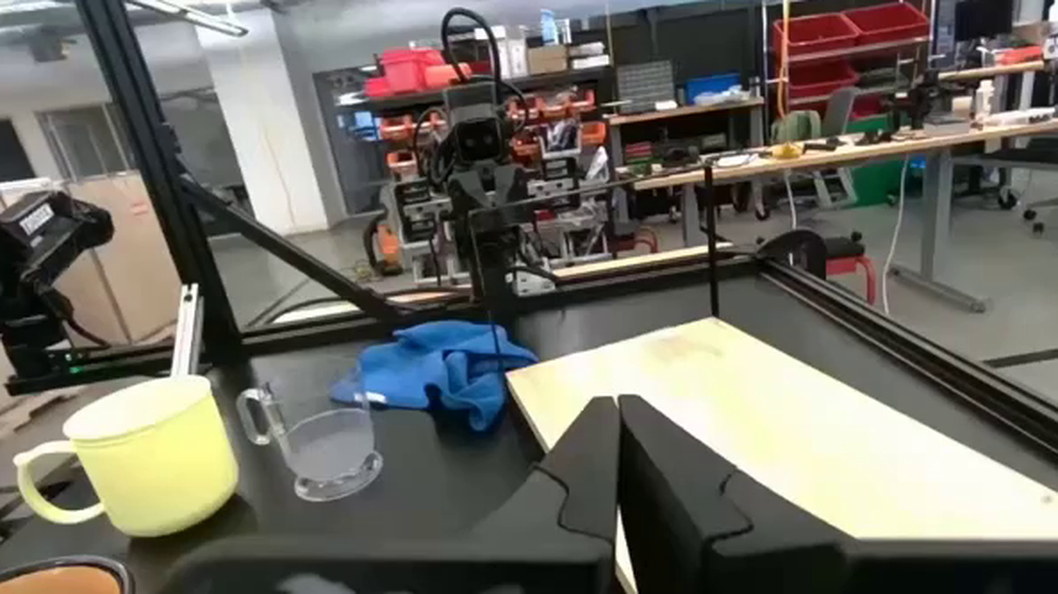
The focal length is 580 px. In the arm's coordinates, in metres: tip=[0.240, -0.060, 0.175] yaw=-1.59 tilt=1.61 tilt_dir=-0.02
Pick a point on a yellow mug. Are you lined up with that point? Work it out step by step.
Yellow mug: pixel (148, 441)
Spot straight below the gripper: below the image
Gap right in the image ≈ -0.298 m
Gap up in the image ≈ 0.233 m
Image right, in the arm's axes = (cos(yaw), sin(yaw)) = (cos(-1.59), sin(-1.59)) = (-0.019, -1.000)
Image up, in the arm's axes = (-sin(yaw), cos(yaw)) = (1.000, -0.019)
Move = gap right × image right + gap up × image up = -0.298 × (-0.019, -1.000) + 0.233 × (1.000, -0.019) = (0.239, 0.294) m
Target = tip + move = (0.240, -0.060) + (0.239, 0.294) = (0.479, 0.234) m
Distance to move = √(0.239² + 0.294²) = 0.379 m
Lined up (within 0.02 m)? 0.379 ≥ 0.02, so no
